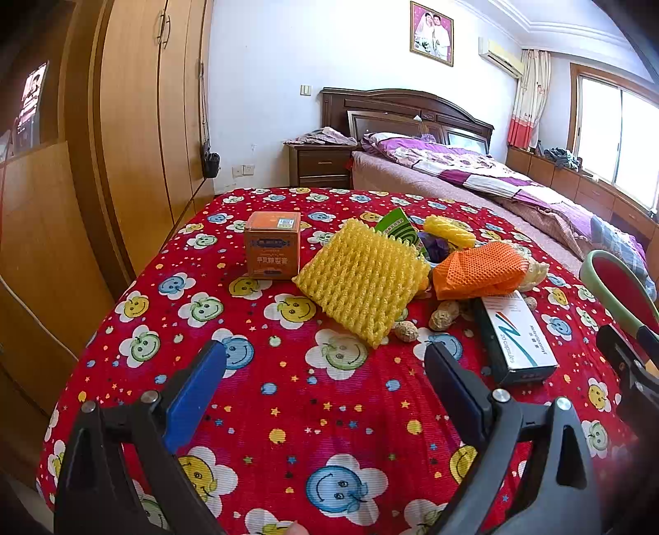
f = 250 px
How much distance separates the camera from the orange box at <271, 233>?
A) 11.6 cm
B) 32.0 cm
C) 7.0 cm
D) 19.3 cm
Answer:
D
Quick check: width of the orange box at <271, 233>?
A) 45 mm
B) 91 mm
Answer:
A
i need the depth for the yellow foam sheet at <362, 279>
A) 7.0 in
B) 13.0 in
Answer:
A
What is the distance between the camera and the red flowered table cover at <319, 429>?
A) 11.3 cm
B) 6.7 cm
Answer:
A
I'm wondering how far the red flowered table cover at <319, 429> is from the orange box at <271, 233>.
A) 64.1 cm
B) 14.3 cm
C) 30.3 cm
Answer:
B
